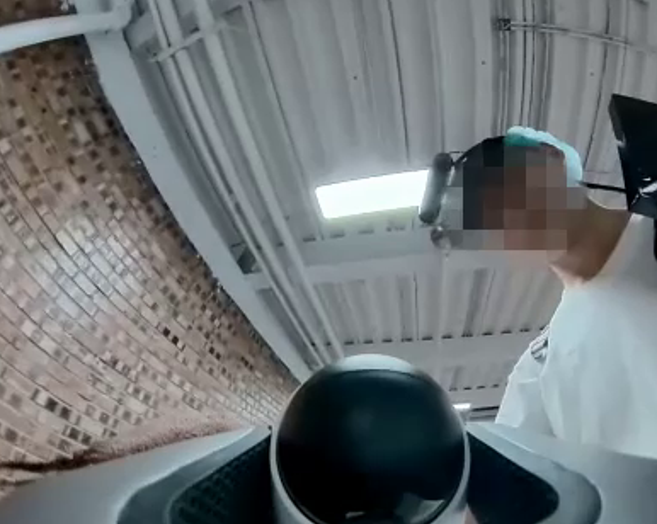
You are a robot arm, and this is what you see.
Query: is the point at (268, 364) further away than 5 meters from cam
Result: no
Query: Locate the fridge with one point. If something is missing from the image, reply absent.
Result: absent
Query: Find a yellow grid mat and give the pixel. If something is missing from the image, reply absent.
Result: absent
